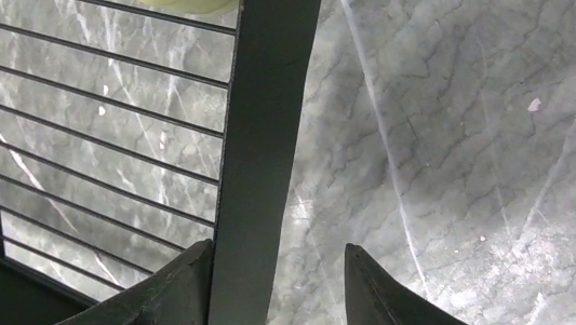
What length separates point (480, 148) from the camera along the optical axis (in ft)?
0.51

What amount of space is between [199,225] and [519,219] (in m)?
0.13

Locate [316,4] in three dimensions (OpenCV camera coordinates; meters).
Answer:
(0.009, -0.051, 0.156)

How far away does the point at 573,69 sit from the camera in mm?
139

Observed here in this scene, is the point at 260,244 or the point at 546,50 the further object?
the point at 260,244

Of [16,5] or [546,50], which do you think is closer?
[546,50]

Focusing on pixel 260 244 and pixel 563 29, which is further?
pixel 260 244

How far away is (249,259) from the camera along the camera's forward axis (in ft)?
0.51

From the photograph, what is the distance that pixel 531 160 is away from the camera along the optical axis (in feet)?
0.49

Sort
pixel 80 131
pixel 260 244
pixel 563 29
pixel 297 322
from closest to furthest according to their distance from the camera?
pixel 563 29
pixel 260 244
pixel 297 322
pixel 80 131

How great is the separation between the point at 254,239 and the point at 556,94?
0.10 metres

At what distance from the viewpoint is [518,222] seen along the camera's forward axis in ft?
0.51

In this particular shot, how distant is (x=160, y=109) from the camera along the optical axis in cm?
20.6

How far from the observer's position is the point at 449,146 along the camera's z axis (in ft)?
0.52

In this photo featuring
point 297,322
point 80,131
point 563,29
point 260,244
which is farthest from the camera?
point 80,131

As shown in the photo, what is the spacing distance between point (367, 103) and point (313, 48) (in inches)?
1.08

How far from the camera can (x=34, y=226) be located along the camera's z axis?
0.873 feet

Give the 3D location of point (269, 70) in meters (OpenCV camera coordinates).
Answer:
(-0.005, -0.026, 0.134)

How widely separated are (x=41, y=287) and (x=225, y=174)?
156 mm

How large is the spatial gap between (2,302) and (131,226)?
66 millimetres

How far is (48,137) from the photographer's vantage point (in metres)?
0.24

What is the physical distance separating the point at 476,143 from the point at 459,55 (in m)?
0.03

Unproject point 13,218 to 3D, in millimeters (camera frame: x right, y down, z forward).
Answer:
(-160, 33, 272)
